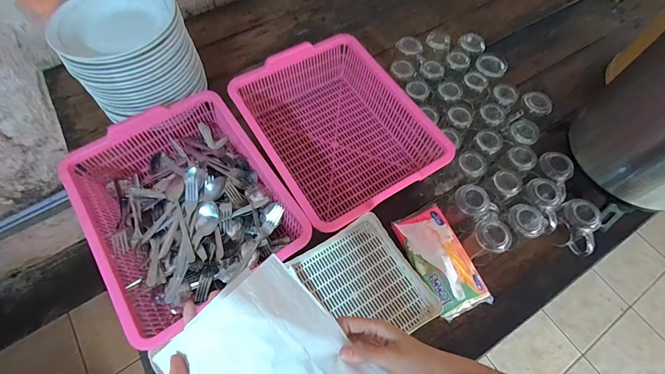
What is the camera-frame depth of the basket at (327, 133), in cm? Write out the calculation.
Edge pixels: (292, 47), (389, 197)
Real size across the view ~ 38.2 cm
Apparent size = sqrt((389 - 292)**2 + (197 - 47)**2) = 179 px
Focal length ~ 330 px
Depth = focal length * real size / apparent size = 330 * 38.2 / 179 = 70.4 cm
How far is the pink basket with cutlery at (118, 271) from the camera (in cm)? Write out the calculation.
Edge pixels: (97, 268), (261, 154)
Real size across the view ~ 37.7 cm
Apparent size = sqrt((261 - 97)**2 + (268 - 154)**2) = 200 px
Depth = focal length * real size / apparent size = 330 * 37.7 / 200 = 62.2 cm
